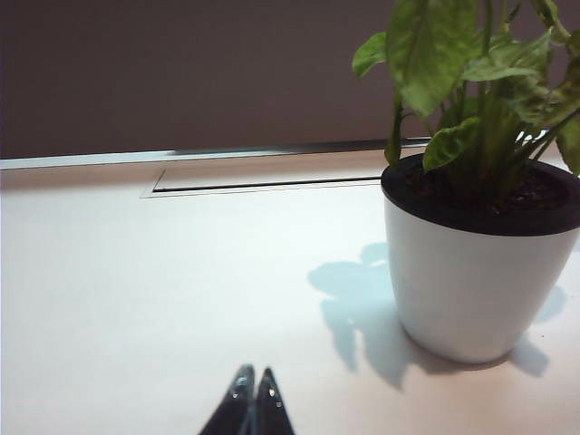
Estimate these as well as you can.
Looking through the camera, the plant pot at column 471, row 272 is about 247 mm away.
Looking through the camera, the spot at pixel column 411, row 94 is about 205 mm away.
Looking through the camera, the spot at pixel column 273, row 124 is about 684 mm away.
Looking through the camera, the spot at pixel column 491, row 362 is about 305 mm away.
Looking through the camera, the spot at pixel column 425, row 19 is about 185 mm away.
